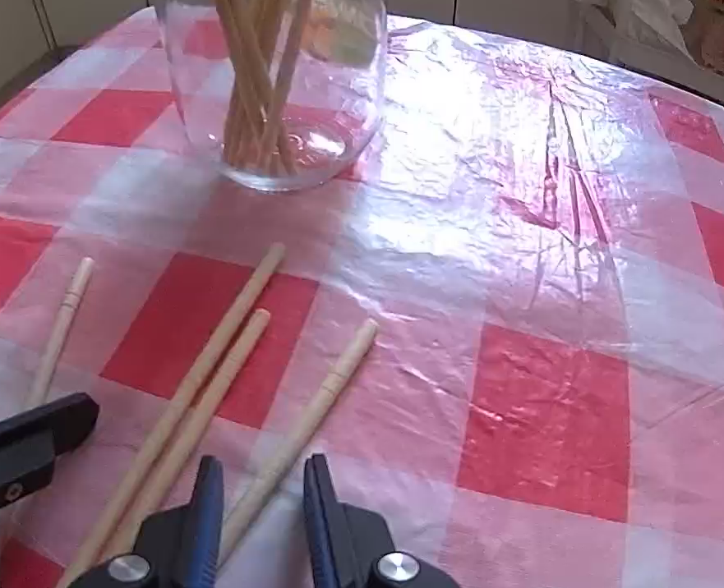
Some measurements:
Which is closer to the camera if you compare the spot at pixel (480, 18) and the tablecloth at (551, 425)?
A) the spot at pixel (480, 18) B) the tablecloth at (551, 425)
B
Between the spot at pixel (396, 417) and the spot at pixel (497, 569), what's closest to the camera?
A) the spot at pixel (497, 569) B) the spot at pixel (396, 417)
A
When you look at this picture and think about how far things are from the camera, which would you say is nearer, the spot at pixel (341, 486) or the spot at pixel (673, 258)?
A) the spot at pixel (341, 486) B) the spot at pixel (673, 258)
A
the depth at the spot at pixel (597, 296)?
A) 17.2 cm B) 24.3 cm
A
Between the spot at pixel (673, 258) and the tablecloth at (551, 425), what's the distance?
A) 11.0 cm B) 20.3 cm C) 68.9 cm D) 37.4 cm
A
Estimate the camera's range to the spot at pixel (561, 415).
A) 9.4 cm B) 14.2 cm
B
Please estimate how far the spot at pixel (341, 486) lies from the spot at pixel (561, 415).
A) 10.3 cm B) 7.0 cm
B
